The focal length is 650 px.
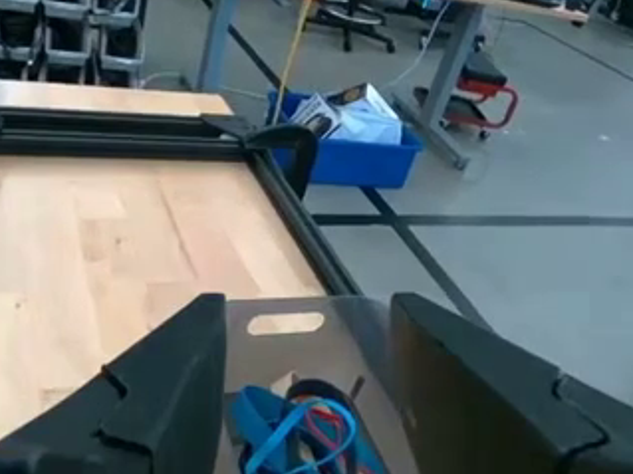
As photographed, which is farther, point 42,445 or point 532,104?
point 532,104

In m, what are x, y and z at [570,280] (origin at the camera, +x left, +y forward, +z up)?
(-0.906, 2.443, -0.154)

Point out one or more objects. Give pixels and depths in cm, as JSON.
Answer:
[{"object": "bin", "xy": [288, 320], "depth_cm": 44.7}]

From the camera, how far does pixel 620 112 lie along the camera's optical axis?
14.440 feet

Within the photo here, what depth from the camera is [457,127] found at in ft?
11.202

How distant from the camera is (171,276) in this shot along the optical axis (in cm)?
54.2

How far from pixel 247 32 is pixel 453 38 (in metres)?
1.397

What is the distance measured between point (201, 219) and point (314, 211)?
175.2 centimetres

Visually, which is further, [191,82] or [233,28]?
[233,28]

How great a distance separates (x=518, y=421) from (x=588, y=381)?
6.921 feet

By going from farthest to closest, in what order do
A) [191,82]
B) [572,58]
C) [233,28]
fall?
[572,58], [233,28], [191,82]

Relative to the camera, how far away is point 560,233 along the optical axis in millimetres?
2734

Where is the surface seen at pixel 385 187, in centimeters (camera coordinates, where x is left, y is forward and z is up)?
(-27.2, 266.2, 20.5)

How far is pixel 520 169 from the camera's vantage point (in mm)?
3184

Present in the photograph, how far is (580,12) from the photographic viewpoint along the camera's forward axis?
275.1 centimetres

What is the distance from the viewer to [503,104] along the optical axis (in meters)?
3.599

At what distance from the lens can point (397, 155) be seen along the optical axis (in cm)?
258.7

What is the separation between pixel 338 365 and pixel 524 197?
2624mm
